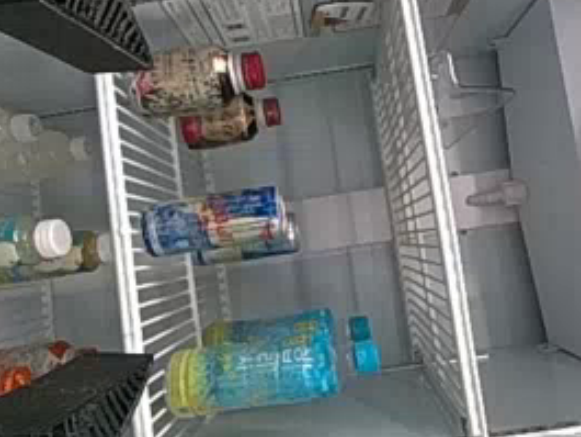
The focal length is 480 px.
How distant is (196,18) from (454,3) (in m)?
0.315

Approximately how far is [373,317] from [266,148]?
322 mm

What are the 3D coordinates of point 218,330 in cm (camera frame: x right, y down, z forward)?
(-8.8, 13.8, 60.0)

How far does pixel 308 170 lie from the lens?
30.36 inches

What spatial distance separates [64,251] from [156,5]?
0.896ft

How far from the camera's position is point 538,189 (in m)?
0.638

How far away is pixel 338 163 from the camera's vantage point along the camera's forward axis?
0.766m

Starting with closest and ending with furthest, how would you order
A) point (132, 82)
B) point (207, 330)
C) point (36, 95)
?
point (132, 82)
point (207, 330)
point (36, 95)

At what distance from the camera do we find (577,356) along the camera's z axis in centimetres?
60.6

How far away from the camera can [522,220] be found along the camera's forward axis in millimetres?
700

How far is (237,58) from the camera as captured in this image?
0.474 metres

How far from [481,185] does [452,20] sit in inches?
9.84

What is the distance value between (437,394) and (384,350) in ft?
0.580

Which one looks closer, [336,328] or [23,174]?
[23,174]

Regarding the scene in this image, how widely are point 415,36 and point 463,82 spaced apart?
0.381 m

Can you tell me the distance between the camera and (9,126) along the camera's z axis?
0.536 m

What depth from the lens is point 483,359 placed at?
0.677 meters

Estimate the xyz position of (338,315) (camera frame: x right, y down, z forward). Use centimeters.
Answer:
(7.8, 15.4, 76.0)

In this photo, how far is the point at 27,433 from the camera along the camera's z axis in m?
0.114

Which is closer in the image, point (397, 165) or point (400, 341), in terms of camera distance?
point (397, 165)

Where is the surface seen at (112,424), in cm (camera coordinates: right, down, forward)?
(-5.2, 6.0, 14.4)

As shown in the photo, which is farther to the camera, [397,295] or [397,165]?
[397,295]

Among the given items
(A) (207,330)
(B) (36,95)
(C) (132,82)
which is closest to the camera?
(C) (132,82)
